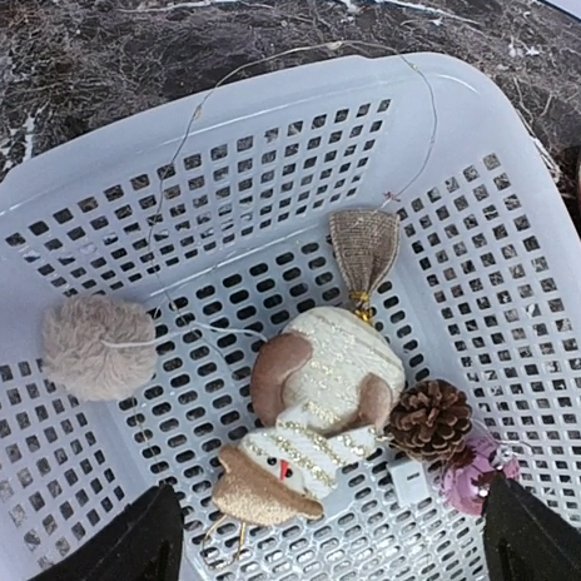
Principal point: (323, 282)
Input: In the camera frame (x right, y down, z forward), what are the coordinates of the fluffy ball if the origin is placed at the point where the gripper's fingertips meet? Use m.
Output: (-0.099, -0.026, 0.072)
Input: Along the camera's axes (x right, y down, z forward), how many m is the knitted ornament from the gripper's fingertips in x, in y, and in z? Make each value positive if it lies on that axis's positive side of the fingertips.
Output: (-0.009, 0.013, 0.119)
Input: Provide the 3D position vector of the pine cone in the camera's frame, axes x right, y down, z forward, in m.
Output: (0.055, 0.070, 0.207)
